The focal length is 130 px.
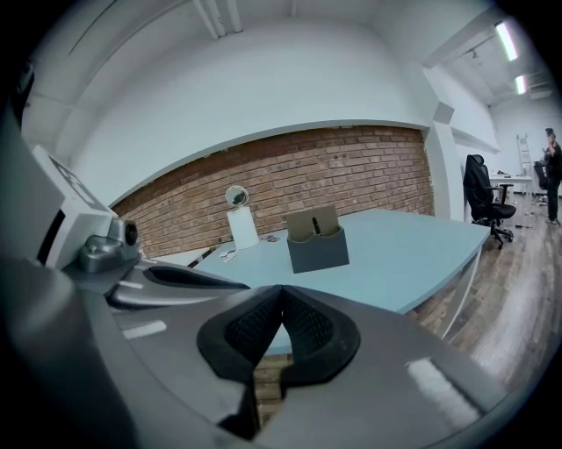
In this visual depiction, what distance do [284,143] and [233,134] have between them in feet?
1.110

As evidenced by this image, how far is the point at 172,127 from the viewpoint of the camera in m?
0.664

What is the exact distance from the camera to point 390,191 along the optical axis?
0.891m

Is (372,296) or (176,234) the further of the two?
(176,234)

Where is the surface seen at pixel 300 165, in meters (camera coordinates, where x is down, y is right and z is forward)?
(-0.387, 0.125, 0.857)

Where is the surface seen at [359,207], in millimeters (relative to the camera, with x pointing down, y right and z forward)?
(-110, 578, 909)

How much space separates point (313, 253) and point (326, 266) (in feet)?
0.164

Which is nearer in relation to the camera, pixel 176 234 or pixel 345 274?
pixel 345 274

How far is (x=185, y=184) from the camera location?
85.0cm

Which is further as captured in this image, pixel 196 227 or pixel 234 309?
pixel 196 227

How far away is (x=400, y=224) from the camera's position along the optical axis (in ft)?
1.523

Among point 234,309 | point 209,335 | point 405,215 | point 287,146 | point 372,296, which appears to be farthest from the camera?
point 287,146

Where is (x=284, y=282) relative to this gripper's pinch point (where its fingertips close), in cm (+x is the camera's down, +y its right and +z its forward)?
(10.3, 1.1, 21.6)

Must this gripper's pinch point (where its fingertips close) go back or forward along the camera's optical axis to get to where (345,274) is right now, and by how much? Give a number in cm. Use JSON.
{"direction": "forward", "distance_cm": 18.5}

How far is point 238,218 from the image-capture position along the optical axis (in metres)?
0.658

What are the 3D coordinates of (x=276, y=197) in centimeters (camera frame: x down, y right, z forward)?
(-16.5, -4.2, 88.7)

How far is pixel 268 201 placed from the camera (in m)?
0.889

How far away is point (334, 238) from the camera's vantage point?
331 millimetres

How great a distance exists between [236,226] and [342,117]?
0.950 m

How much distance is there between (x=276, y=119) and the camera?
68.8 cm

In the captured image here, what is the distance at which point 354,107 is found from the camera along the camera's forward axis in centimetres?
68.1

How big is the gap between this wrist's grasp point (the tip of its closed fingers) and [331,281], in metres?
0.229

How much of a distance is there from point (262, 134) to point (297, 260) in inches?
30.52

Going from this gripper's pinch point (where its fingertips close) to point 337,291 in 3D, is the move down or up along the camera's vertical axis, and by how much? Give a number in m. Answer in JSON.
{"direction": "down", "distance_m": 0.091}

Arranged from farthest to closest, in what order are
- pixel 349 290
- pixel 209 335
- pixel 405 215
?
pixel 405 215
pixel 349 290
pixel 209 335

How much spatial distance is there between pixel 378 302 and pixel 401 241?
280mm

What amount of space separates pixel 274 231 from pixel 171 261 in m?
0.760
